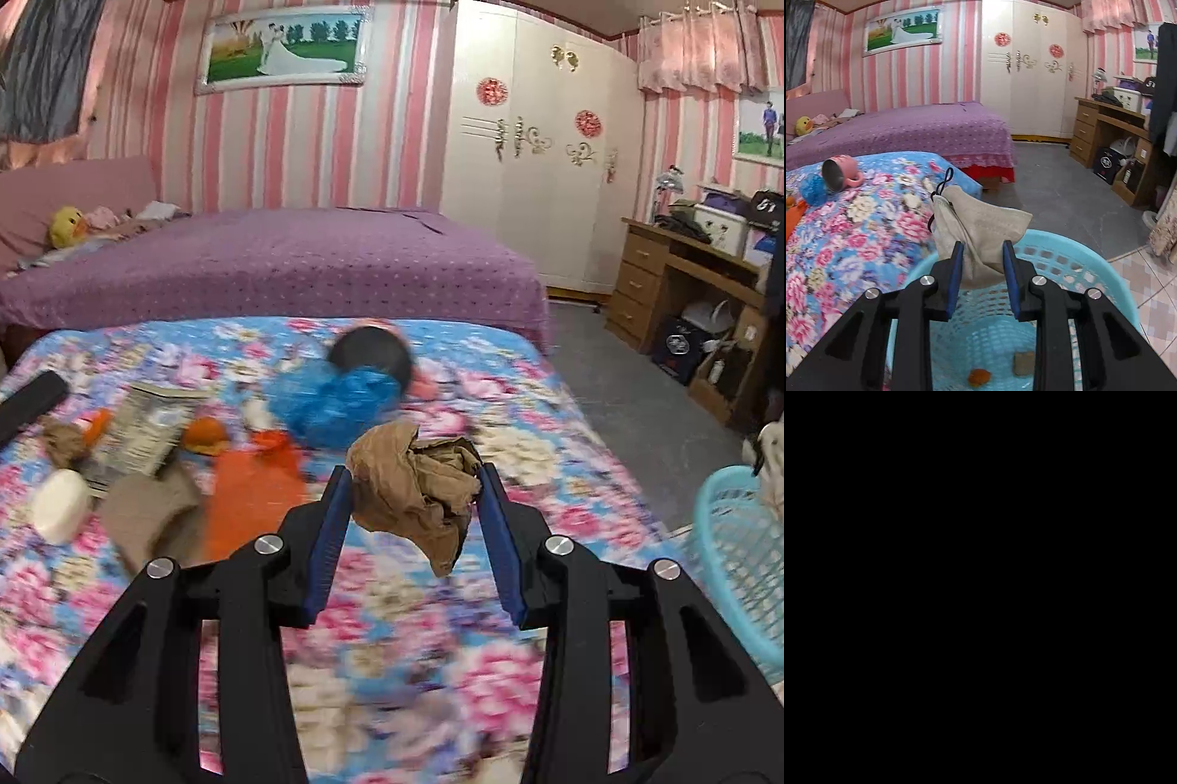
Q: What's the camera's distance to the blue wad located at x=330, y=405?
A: 0.26 meters
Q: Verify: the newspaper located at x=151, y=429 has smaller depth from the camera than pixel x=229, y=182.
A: yes
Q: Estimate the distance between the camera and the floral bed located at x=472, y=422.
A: 0.31 meters
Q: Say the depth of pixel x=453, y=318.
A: 1.04 meters
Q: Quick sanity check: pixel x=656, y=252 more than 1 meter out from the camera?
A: yes
